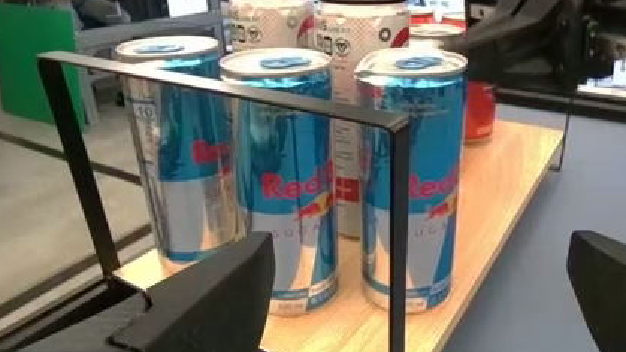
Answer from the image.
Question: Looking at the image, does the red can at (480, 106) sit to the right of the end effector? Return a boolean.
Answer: true

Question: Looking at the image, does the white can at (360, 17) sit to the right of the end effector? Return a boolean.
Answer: false

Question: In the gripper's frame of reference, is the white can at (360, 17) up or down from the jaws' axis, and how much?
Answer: 44 mm up

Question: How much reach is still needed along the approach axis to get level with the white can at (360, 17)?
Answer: 182 mm

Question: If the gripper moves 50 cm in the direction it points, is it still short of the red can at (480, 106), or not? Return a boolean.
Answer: false

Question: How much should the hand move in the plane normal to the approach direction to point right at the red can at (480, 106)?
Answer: 88 mm right, 46 mm down

